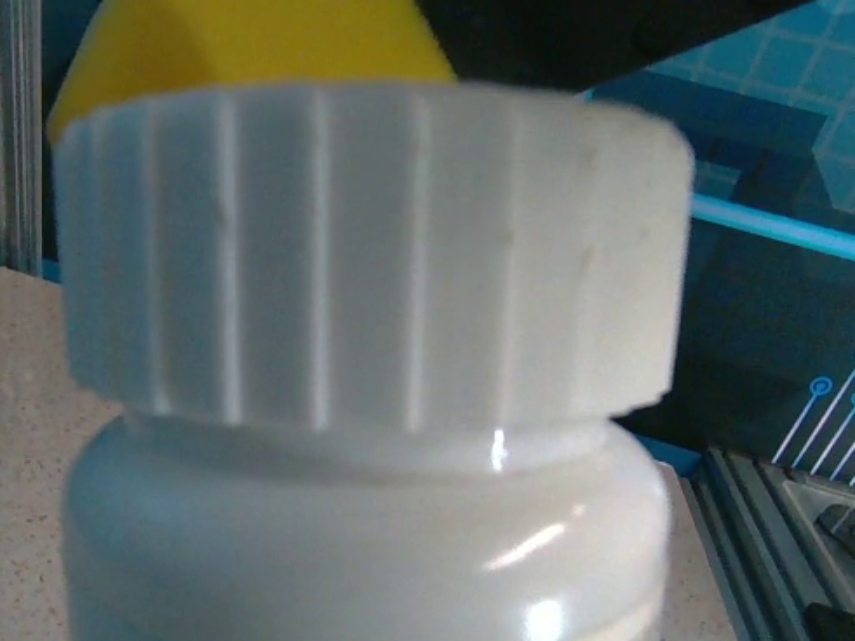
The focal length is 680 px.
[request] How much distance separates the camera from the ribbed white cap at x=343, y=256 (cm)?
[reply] 4.6 cm.
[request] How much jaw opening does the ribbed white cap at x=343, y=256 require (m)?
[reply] 0.023 m.
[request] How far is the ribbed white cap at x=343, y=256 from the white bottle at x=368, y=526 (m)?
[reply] 0.019 m.
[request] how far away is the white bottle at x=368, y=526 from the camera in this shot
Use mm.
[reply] 48 mm.
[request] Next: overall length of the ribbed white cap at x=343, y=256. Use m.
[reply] 0.054 m.
